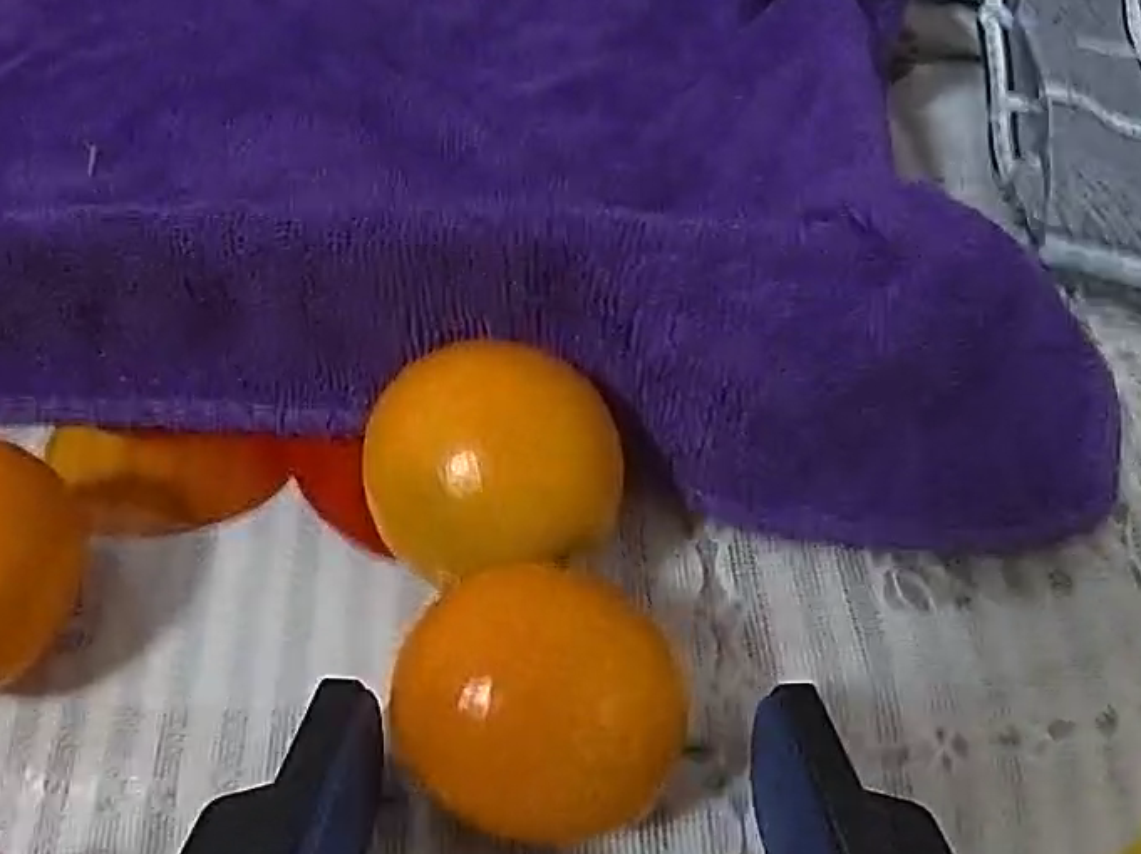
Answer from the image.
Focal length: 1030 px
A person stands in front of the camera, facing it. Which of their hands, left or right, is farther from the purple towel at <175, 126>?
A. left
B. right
A
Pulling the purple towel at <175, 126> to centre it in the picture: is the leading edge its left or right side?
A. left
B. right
B
